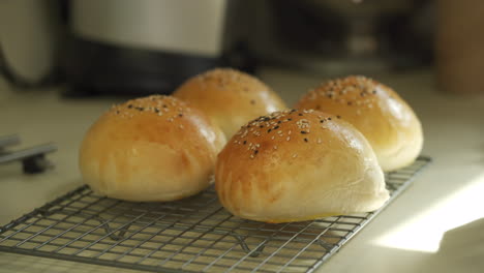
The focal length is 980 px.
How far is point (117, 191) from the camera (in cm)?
62.6
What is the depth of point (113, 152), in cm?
63.0
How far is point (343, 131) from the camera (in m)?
0.599
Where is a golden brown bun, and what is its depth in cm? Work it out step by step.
Pixel: (298, 169)
Edges: (215, 169), (381, 169)
Size in pixels = 381 − 215 = 166 px
Real size ≈ 9.8 cm
Depth = focal length × real size / size in pixels = 980 × 9.8 / 166 = 57.9 cm
